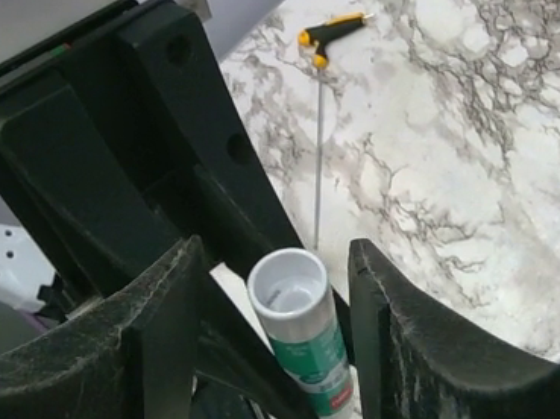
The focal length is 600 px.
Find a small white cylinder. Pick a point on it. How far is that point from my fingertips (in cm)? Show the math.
Where the fingertips would meet: at (274, 252), depth ≈ 14.9 cm
Small white cylinder: at (290, 292), depth ≈ 14.3 cm
Forward = object depth - fingertip depth = 14.3 - 14.9 = -0.6 cm
Right of the fingertips ≈ 0.4 cm
Down from the fingertips ≈ 0.9 cm
Straight-line distance = sqrt(forward^2 + right^2 + down^2) = sqrt((-0.6)^2 + 0.4^2 + 0.9^2) = 1.2 cm
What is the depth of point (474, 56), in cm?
54.1
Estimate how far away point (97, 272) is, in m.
0.167
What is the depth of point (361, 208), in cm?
53.6
